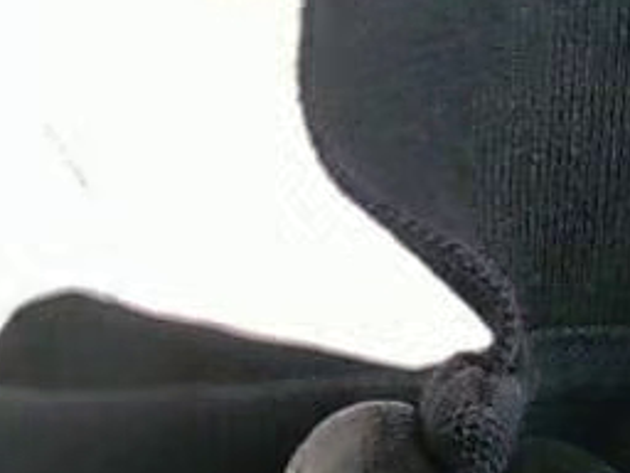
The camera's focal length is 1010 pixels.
Query: closest to cam between pixel (x=481, y=178) and pixel (x=124, y=18)? Reply in plain English.
Result: Of pixel (x=481, y=178) and pixel (x=124, y=18), the one in front from the camera's view is pixel (x=481, y=178).
Query: I want to know how far pixel (x=461, y=40) is from the camera. [mm] Reply in plain English.
Result: Pixel (x=461, y=40) appears at a camera distance of 90 millimetres.
Query: Now determine: pixel (x=161, y=193) or pixel (x=626, y=62), which is farther from the camera? Reply in plain English.
Result: Between pixel (x=626, y=62) and pixel (x=161, y=193), the one that lies farther from the camera is pixel (x=161, y=193).
